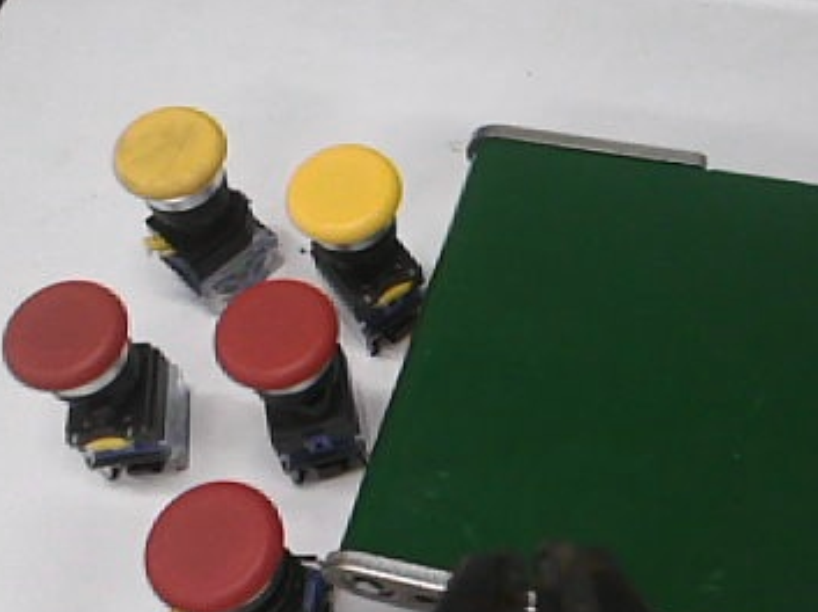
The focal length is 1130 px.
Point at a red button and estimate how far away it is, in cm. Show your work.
Position in the image: (68, 334)
Edge pixels: (8, 365), (124, 307)
Apparent size = sqrt((124 - 8)^2 + (365 - 307)^2) = 130 px
Real size ≈ 3.8 cm
Depth = focal length * real size / apparent size = 1130 * 3.8 / 130 = 33.0 cm
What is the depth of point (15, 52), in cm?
51.3
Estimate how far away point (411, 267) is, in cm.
39.6
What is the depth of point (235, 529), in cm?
31.4
